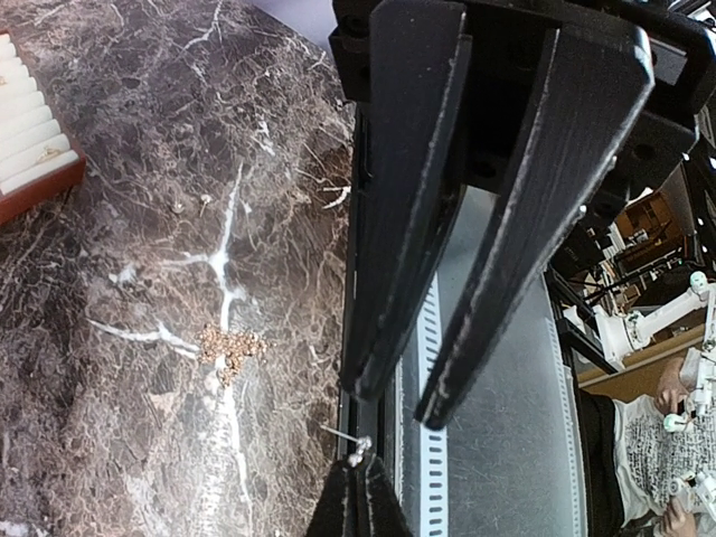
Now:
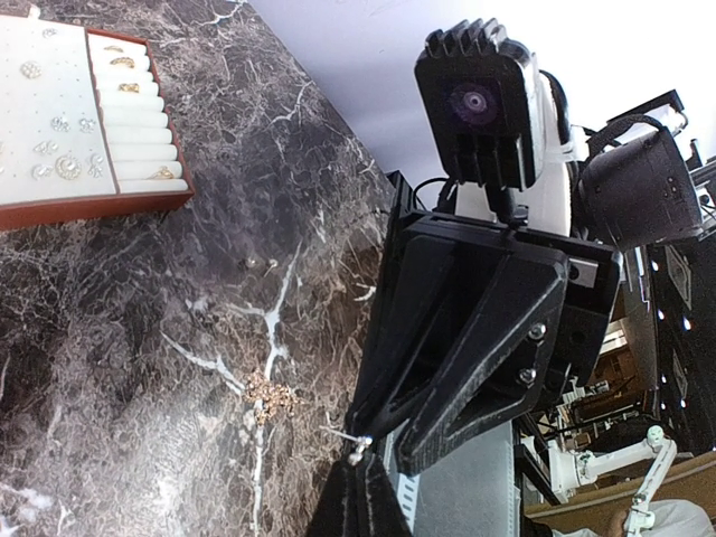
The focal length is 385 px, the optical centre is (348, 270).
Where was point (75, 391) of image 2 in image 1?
[16, 412]
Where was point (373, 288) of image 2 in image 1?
[347, 188]
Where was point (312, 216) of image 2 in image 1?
[252, 131]
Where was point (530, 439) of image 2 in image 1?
[573, 309]
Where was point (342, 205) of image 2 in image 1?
[291, 108]
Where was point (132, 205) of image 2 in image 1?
[25, 199]
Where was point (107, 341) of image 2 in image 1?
[34, 350]
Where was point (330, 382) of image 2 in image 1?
[309, 309]
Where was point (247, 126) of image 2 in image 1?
[153, 64]
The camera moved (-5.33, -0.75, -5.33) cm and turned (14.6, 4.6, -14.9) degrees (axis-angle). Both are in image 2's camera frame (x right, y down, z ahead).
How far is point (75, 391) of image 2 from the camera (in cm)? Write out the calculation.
In image 1: (16, 412)
Lens distortion: too large to triangulate
Estimated depth ≈ 15.6 cm
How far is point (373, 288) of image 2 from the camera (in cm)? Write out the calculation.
In image 1: (347, 188)
Lens distortion: small
With the camera's turn undone = (347, 188) rotated by (-14.6, -4.6, 14.9) degrees = (325, 285)
Disparity in x = 325 − 373 = -48 px
Pixels from centre = 325 − 348 = -23 px
Depth = (focal length × move right − pixels from centre × move ahead) ÷ disparity = (385 × (-5.33) − (-23) × (-5.33)) ÷ (-48) = (-2052.05 − 122.59) ÷ (-48) = -2174.64 ÷ (-48) = 45.3 cm
